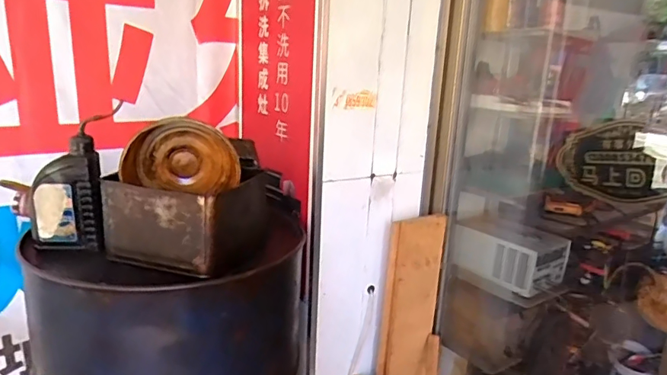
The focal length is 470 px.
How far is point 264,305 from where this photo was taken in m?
0.93

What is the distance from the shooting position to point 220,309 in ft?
2.72

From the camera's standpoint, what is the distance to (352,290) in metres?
1.26

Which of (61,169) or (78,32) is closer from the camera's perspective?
(61,169)

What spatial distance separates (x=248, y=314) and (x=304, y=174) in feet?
1.27

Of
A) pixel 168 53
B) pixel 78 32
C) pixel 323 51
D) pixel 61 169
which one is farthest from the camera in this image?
pixel 168 53

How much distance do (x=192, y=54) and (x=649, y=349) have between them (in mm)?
2417

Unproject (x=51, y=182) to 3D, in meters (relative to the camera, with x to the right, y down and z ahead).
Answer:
(-0.519, -0.009, 0.869)

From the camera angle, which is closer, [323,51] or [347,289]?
[323,51]

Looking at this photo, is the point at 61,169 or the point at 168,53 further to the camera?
the point at 168,53

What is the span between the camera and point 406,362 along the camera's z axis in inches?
52.28

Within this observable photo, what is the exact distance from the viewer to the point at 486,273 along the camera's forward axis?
4.688ft

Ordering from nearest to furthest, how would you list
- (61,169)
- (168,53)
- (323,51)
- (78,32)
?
(61,169) → (323,51) → (78,32) → (168,53)

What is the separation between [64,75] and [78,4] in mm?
173

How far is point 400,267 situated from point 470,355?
0.50 metres

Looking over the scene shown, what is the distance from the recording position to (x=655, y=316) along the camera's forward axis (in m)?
2.25

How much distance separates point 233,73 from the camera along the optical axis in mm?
1385

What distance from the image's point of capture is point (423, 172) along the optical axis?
1343 mm

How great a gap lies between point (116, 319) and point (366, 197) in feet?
2.10

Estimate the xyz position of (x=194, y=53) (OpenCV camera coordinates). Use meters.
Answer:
(-0.387, -0.372, 1.316)

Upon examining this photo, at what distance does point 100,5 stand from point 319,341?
1.02 metres

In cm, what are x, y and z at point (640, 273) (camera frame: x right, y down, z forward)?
(143.2, 39.9, 220.1)

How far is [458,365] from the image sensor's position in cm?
156.3
